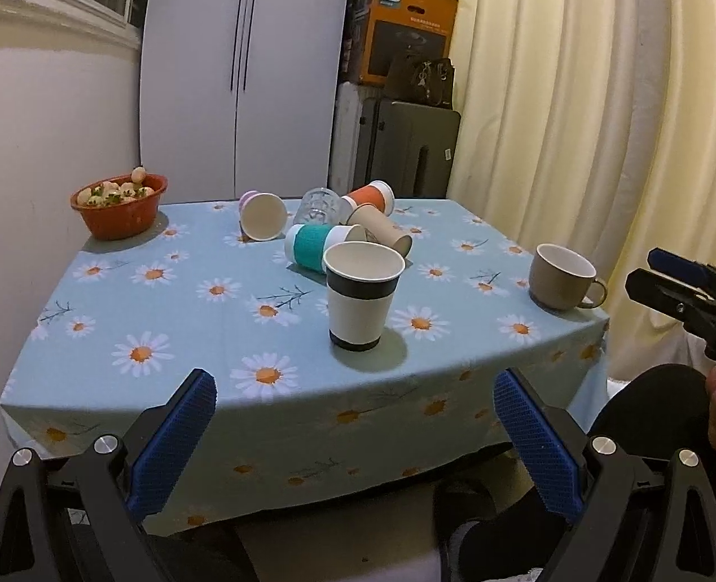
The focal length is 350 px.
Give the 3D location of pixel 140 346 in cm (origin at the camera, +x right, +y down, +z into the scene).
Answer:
(-21.8, 5.8, 29.9)

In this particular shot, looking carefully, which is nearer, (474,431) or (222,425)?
(222,425)

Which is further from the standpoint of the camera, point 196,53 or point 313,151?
point 313,151

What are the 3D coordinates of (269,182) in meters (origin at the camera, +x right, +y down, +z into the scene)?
(-0.463, -0.565, 1.727)

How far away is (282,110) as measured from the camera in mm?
1540

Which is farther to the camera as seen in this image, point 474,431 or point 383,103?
point 383,103

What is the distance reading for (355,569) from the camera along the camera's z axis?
460mm

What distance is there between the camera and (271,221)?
1.706 feet

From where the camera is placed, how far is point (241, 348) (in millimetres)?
325

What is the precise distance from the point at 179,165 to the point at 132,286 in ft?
4.66

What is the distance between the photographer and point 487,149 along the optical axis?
4.205 feet

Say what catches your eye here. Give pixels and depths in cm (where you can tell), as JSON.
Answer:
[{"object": "upright black-banded cup", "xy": [363, 296], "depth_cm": 30.2}, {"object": "teal-banded cup", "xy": [319, 248]}, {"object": "counter", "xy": [175, 327], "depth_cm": 33.2}]

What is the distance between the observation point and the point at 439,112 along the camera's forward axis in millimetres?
1281

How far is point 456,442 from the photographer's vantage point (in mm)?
447

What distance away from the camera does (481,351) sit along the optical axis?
0.36 metres

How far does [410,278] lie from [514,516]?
354 millimetres

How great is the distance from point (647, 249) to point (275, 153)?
1654mm

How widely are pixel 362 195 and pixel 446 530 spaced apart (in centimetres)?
62.2
